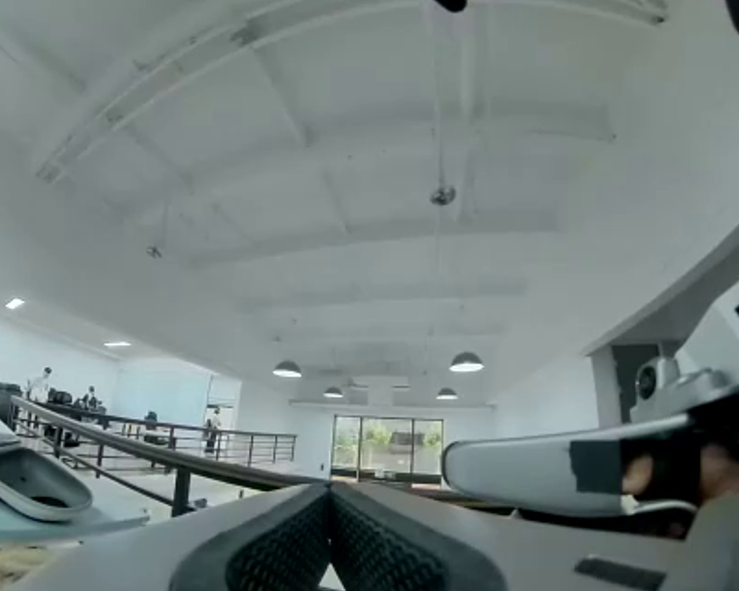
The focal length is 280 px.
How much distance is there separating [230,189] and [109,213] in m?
1.701

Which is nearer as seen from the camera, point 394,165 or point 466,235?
point 394,165

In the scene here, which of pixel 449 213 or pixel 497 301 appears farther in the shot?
pixel 497 301

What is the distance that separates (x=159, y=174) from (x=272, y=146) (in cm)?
127.9

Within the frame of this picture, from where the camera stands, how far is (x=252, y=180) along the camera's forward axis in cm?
275.1

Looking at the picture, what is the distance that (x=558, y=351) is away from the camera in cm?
348.7

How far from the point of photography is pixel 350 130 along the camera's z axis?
239.4cm

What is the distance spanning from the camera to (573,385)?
3254 mm

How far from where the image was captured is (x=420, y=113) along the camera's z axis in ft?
7.420

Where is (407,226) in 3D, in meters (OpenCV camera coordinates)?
(0.476, -0.869, 3.542)

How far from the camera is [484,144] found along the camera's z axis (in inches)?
98.68

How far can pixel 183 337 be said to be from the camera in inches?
148.47

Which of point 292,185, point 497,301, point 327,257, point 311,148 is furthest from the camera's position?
point 497,301

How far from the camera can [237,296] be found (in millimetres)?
4758

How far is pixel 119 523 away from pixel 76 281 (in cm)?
318.4

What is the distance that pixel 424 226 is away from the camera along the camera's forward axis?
3.508 meters

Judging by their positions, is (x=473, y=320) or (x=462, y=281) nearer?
(x=462, y=281)

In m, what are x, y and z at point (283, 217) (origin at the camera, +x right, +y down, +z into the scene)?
(-1.014, -0.979, 3.291)

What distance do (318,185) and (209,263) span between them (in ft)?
7.176

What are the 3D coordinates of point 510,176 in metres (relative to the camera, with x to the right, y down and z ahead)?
(1.476, -1.271, 2.799)

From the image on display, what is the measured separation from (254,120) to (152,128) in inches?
37.51

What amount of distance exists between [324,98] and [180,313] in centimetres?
355.0

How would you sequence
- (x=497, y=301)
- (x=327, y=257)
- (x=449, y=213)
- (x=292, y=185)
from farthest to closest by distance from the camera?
(x=497, y=301) → (x=327, y=257) → (x=449, y=213) → (x=292, y=185)
